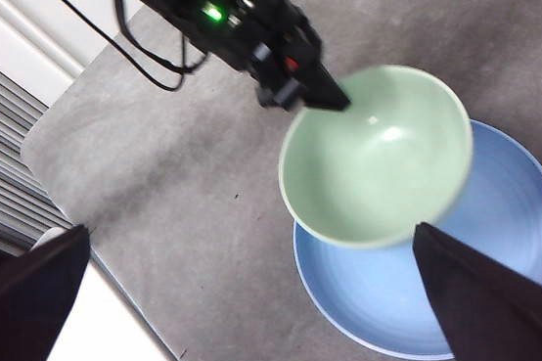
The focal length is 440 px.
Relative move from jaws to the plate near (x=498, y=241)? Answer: right by 18.0 cm, then down by 11.9 cm, then forward by 16.8 cm
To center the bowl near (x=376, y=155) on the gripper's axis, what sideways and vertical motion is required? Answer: right by 9.9 cm, then down by 7.3 cm
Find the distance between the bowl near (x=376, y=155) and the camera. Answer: 35.3 cm
